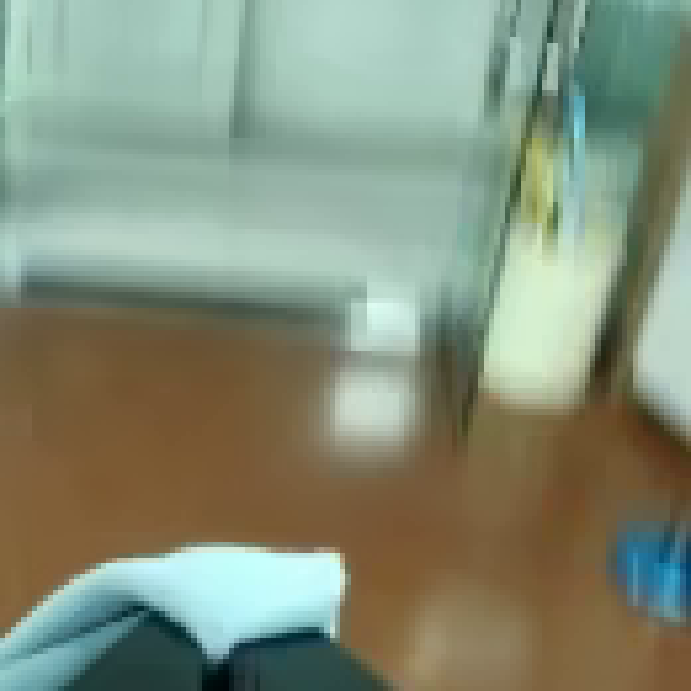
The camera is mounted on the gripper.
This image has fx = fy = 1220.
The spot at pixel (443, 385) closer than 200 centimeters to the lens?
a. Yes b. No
a
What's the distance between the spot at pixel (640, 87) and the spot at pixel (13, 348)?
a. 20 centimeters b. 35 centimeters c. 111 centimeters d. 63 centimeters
d
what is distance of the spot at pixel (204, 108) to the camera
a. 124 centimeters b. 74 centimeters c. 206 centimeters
a
